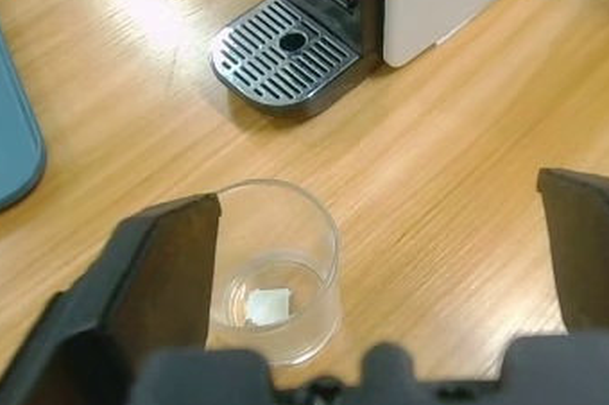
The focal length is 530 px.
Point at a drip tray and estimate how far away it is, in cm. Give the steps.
Pixel: (274, 58)
Edge pixels: (231, 23), (331, 99)
Size in pixels = sqrt((331 - 231)^2 + (99 - 23)^2) = 126 px
Actual size ≈ 8.7 cm
Depth = focal length * actual size / size in pixels = 530 * 8.7 / 126 = 36.6 cm
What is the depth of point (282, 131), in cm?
34.9
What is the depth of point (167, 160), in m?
0.338
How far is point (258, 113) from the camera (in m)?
0.355
